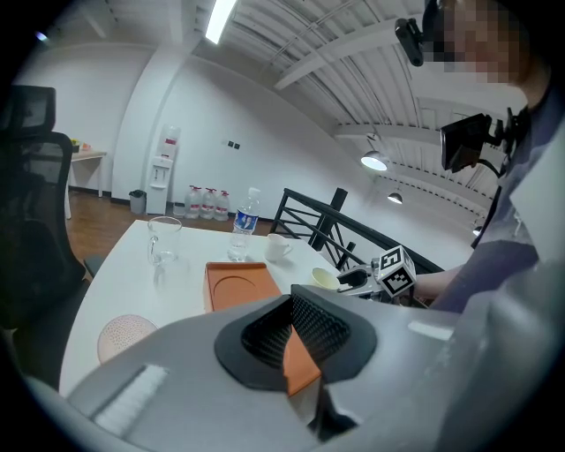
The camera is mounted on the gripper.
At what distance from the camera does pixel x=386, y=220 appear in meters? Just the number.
4.4
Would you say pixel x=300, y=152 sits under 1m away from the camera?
nope
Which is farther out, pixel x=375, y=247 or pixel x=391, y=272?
pixel x=375, y=247
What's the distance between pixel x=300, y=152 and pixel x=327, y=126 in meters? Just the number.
1.0
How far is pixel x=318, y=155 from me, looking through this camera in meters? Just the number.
3.0
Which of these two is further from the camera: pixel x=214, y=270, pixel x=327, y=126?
pixel x=327, y=126
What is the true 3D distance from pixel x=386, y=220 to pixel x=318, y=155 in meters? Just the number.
3.6
